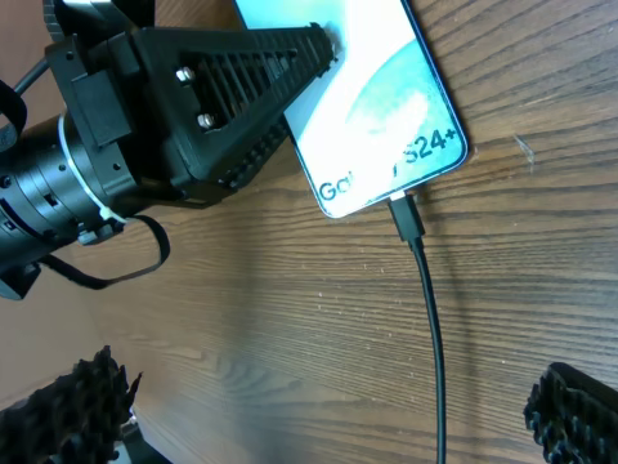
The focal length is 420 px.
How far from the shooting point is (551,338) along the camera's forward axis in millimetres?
178

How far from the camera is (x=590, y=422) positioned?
7.4 cm

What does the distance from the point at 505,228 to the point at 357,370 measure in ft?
0.513

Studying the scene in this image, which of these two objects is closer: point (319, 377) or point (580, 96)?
point (580, 96)

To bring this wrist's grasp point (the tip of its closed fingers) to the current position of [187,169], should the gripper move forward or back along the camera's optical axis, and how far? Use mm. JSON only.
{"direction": "forward", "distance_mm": 79}

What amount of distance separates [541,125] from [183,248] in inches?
14.19

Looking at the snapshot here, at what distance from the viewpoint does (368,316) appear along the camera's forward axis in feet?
0.862

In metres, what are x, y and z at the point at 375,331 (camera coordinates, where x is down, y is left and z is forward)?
(0.063, -0.042, 0.263)

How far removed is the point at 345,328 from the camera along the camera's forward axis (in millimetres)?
285

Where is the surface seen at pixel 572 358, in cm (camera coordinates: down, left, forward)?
(5.6, -11.5, 17.4)

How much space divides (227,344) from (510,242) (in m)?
0.327

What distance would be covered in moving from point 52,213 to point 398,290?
175mm

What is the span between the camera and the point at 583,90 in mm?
142

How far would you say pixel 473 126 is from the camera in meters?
0.176

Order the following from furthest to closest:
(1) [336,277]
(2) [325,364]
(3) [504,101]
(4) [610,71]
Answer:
1. (2) [325,364]
2. (1) [336,277]
3. (3) [504,101]
4. (4) [610,71]

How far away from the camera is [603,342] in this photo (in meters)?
0.162

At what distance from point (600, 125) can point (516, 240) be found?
0.185ft

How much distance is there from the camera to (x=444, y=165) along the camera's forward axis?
0.182 meters

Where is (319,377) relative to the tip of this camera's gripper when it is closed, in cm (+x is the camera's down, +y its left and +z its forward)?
(7.9, -0.2, 23.2)

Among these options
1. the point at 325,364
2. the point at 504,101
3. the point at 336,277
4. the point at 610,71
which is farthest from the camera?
the point at 325,364

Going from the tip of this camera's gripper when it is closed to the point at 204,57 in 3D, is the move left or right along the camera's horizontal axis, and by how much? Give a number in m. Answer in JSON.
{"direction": "left", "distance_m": 0.050}

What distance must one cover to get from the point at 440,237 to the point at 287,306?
0.157 m

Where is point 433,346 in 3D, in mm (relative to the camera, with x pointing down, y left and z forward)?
(59, -64, 212)

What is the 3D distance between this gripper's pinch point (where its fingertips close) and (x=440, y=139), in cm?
12.4

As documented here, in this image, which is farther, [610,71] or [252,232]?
[252,232]

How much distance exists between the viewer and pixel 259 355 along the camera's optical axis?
38.9 centimetres
